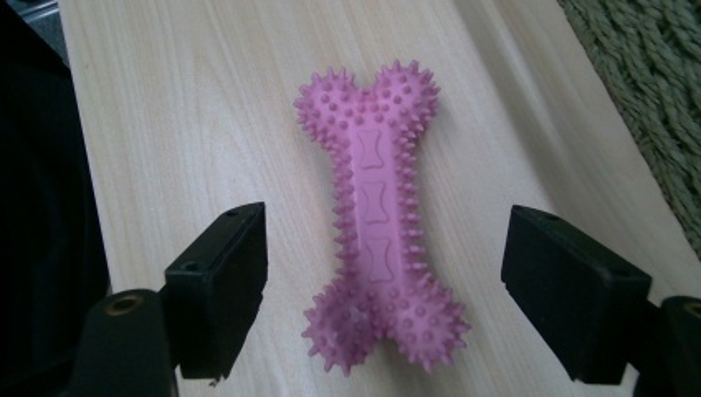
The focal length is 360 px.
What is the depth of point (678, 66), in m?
0.12
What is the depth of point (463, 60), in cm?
16.8
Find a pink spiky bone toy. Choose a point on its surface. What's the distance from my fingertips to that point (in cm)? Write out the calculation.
Where the fingertips would meet: pixel (378, 219), depth: about 11.2 cm
Pink spiky bone toy: pixel (386, 300), depth: about 12.4 cm
Ahead = object depth - fingertip depth = 12.4 - 11.2 = 1.2 cm
Right of the fingertips: about 0.4 cm
Down from the fingertips: about 2.9 cm
Straight-line distance = sqrt(ahead^2 + right^2 + down^2) = sqrt(1.2^2 + 0.4^2 + 2.9^2) = 3.2 cm
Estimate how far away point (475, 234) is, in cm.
15.2
